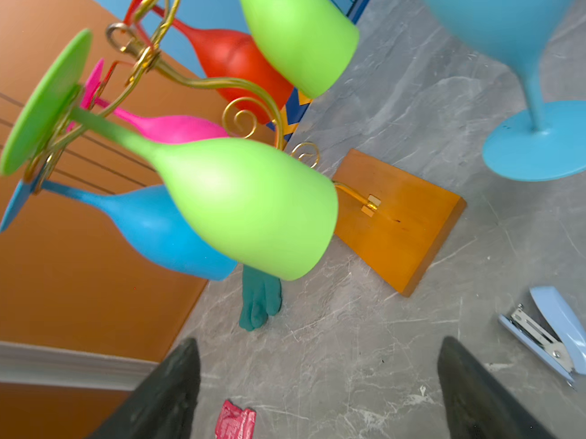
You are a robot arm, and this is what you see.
Left or right: where is the small blue stapler at (567, 353) relative to the jaws?
Answer:
Right.
What distance separates the small blue stapler at (567, 353) from the camera?
Answer:
Approximately 21.6 centimetres.
What's the approach-axis offset to the teal glove at (263, 288) from the fingertips?
Answer:
Approximately 32.5 centimetres.
Could you tell me how far to the left or right the teal glove at (263, 288) is from the fingers?
Answer:
9.2 centimetres left.
